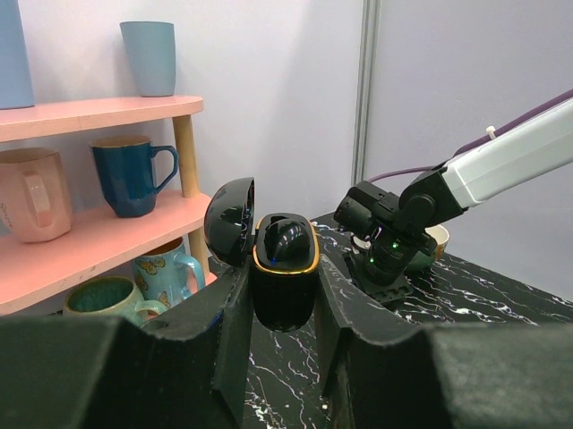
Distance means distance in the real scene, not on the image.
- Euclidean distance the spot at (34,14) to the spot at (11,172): 9.7 inches
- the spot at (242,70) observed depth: 27.7 inches
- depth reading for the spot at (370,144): 38.7 inches
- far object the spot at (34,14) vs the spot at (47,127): the spot at (34,14)
